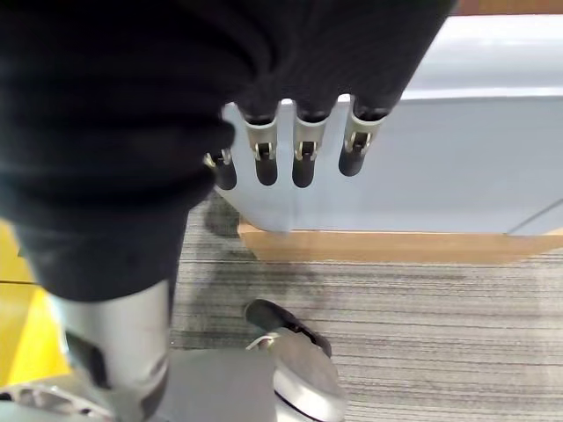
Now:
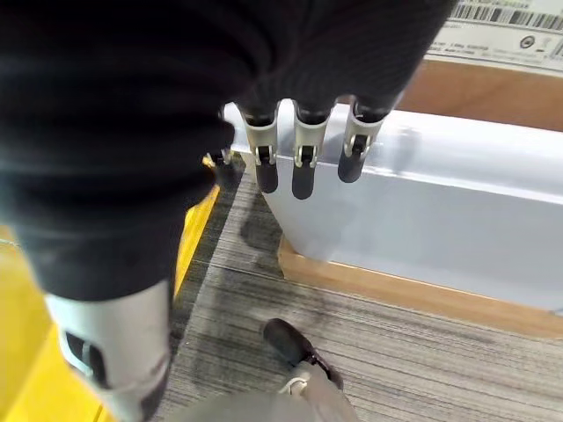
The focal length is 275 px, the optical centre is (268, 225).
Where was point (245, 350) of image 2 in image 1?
[232, 337]
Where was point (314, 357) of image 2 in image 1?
[298, 327]
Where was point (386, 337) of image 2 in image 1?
[364, 293]
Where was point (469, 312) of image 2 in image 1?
[435, 253]
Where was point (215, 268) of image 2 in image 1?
[185, 264]
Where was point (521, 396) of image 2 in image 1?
[498, 322]
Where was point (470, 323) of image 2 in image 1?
[439, 263]
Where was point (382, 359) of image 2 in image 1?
[363, 315]
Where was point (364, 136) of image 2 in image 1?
on the gripper
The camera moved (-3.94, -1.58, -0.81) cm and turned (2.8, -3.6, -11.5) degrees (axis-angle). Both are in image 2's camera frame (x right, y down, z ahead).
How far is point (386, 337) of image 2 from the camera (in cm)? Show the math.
Same point in image 1: (364, 293)
Lens distortion: small
With the camera's turn undone = (364, 293) rotated by (-2.8, 3.6, 11.5) degrees = (368, 329)
Disparity in x = 368 - 386 = -18 px
Pixels from centre = 368 - 268 = 100 px
Depth = (focal length × move right - pixels from centre × move ahead) / disparity = (275 × (-3.94) - 100 × (-0.81)) / (-18) = (-1083.5 - (-81)) / (-18) = -1002.5 / (-18) = 55.7 cm
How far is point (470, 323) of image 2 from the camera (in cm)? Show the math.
Same point in image 1: (439, 263)
Lens distortion: small
With the camera's turn undone = (439, 263) rotated by (-2.8, 3.6, 11.5) degrees = (453, 316)
Disparity in x = 453 - 470 = -17 px
Pixels from centre = 453 - 268 = 185 px
Depth = (focal length × move right - pixels from centre × move ahead) / disparity = (275 × (-3.94) - 185 × (-0.81)) / (-17) = (-1083.5 - (-149.85)) / (-17) = -933.65 / (-17) = 54.9 cm
